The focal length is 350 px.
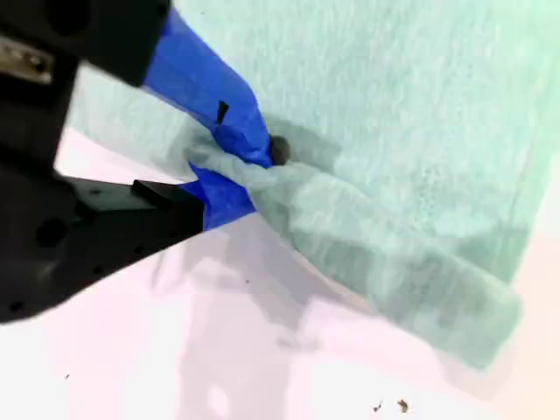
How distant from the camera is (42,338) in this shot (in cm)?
20.0

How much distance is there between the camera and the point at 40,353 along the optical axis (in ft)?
0.660

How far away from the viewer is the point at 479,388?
0.067 meters

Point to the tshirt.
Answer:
(385, 131)

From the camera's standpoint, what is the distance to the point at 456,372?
0.228ft

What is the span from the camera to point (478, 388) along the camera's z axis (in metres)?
0.067
